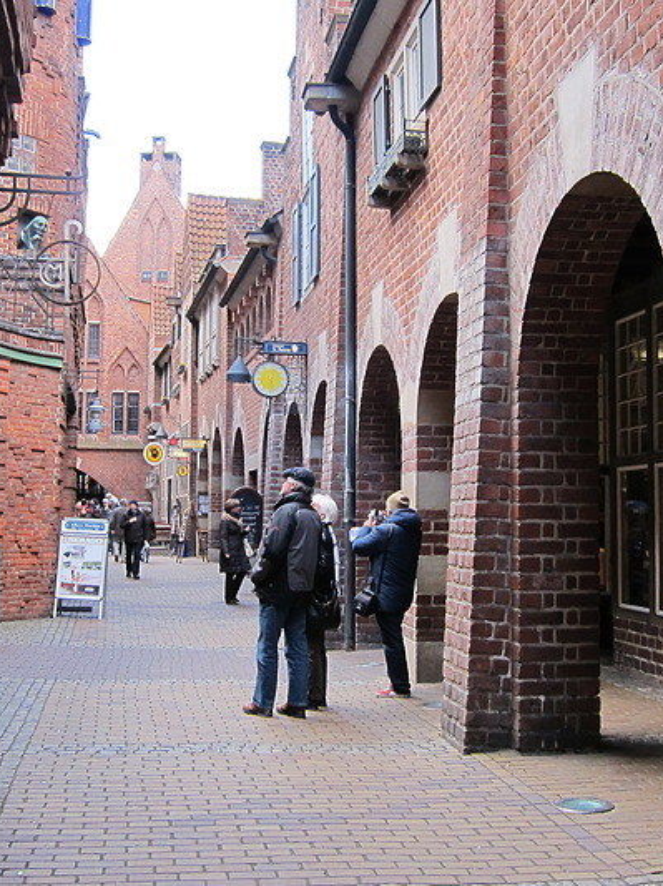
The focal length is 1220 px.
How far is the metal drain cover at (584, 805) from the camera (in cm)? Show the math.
Endpoints: (555, 806), (614, 806)
True size ~ 32.2 cm
Size in pixels = 614 - 555 = 59 px
Depth = focal length * true size / size in pixels = 1220 * 32.2 / 59 = 665.8 cm
